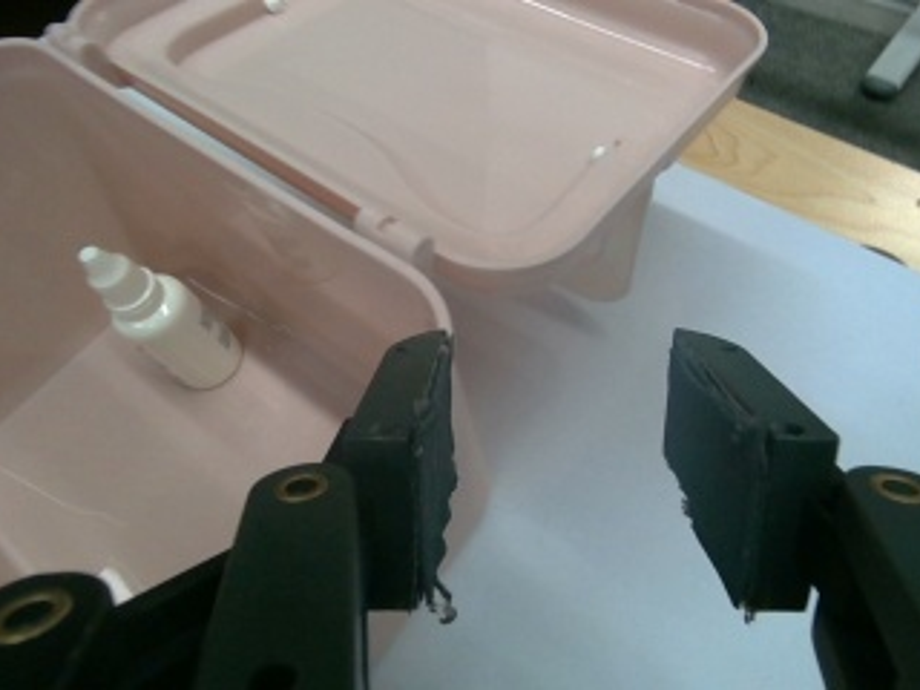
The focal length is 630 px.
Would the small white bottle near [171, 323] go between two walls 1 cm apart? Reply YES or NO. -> NO.
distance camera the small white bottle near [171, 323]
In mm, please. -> 242 mm or so.
